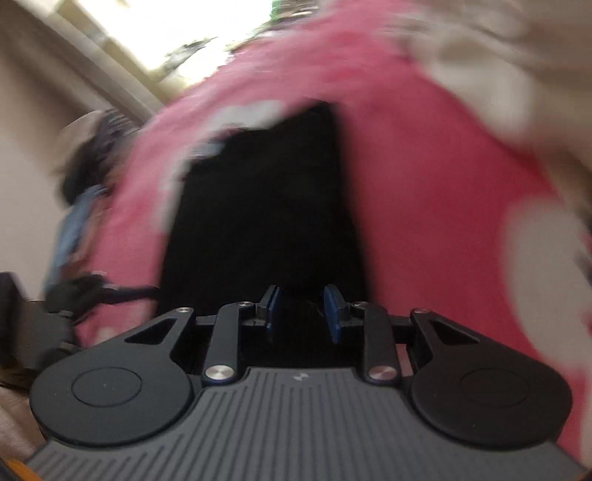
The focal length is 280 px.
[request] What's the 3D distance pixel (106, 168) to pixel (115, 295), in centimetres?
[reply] Approximately 59.4 cm.
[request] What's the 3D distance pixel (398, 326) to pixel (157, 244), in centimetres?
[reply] Approximately 34.4 cm.
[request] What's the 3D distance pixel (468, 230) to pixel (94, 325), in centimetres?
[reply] Approximately 49.5 cm.
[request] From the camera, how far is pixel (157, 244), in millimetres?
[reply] Maybe 341 mm.
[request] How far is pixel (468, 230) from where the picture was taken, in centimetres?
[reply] I'd estimate 15.1 cm.
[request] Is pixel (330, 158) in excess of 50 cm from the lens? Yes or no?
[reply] no
